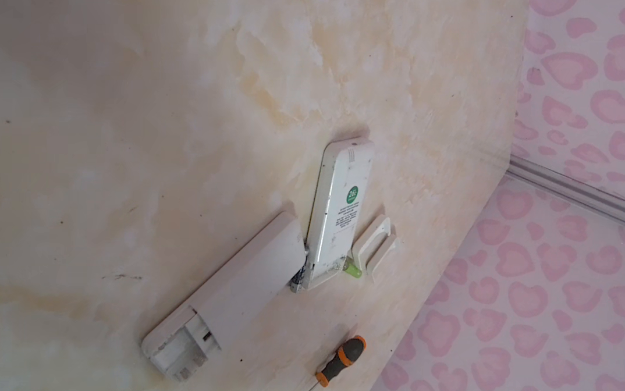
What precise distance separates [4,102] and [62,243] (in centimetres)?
6.1

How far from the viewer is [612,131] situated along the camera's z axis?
637 millimetres

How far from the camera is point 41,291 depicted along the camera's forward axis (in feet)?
0.57

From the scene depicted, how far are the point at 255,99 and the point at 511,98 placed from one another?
526 mm

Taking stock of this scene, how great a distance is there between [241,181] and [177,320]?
0.09 metres

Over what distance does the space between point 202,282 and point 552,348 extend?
753 millimetres

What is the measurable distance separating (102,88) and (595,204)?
89.6 centimetres

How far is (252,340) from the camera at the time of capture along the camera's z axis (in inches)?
13.04

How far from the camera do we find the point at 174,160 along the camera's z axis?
0.661 ft

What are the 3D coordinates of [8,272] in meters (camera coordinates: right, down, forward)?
(-0.126, 0.030, 0.161)

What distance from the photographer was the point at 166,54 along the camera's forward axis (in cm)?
17.7

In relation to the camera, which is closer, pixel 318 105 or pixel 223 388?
pixel 318 105

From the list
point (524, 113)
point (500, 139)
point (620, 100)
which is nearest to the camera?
point (620, 100)

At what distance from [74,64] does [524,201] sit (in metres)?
0.90

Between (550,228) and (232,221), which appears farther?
(550,228)

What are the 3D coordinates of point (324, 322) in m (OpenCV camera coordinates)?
(0.013, 0.136, 0.434)

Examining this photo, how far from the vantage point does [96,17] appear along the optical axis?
0.15 m

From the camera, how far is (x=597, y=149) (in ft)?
2.26

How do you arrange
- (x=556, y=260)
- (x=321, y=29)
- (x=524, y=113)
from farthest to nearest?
(x=556, y=260) > (x=524, y=113) > (x=321, y=29)

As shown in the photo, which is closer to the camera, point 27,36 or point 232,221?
point 27,36

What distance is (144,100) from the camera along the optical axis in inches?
6.98

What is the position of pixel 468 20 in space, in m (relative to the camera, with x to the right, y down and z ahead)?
(0.151, -0.157, 0.391)

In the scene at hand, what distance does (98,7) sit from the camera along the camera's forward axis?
151 mm
